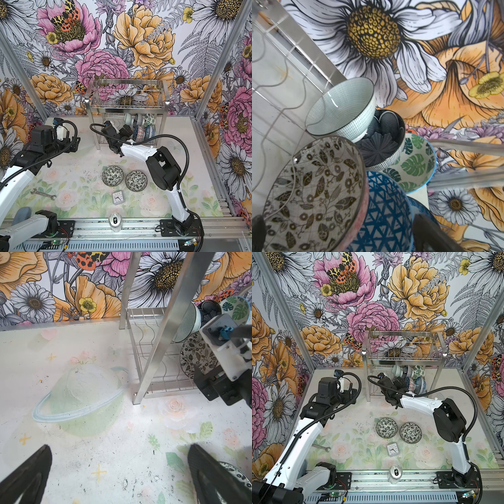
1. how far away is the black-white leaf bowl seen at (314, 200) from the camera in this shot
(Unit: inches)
Along the camera's viewing axis, the black-white leaf bowl seen at (314, 200) is 6.6 inches out.
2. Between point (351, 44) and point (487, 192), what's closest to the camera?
Checking point (351, 44) against point (487, 192), the one with less depth is point (351, 44).
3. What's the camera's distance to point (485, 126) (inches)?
In camera coordinates, point (485, 126) has a depth of 18.2 inches.
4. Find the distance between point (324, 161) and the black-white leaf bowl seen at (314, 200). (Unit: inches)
The straight-line distance between point (324, 161) and the black-white leaf bowl seen at (314, 200) is 1.8 inches.
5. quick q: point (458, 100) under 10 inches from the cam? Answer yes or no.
no
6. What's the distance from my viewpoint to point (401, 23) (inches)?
The estimated depth of point (401, 23) from the camera is 11.4 inches.
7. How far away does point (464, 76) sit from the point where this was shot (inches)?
Point (464, 76) is at a depth of 14.3 inches.
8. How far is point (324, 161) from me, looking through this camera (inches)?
The range from the camera to point (324, 161) is 7.1 inches.
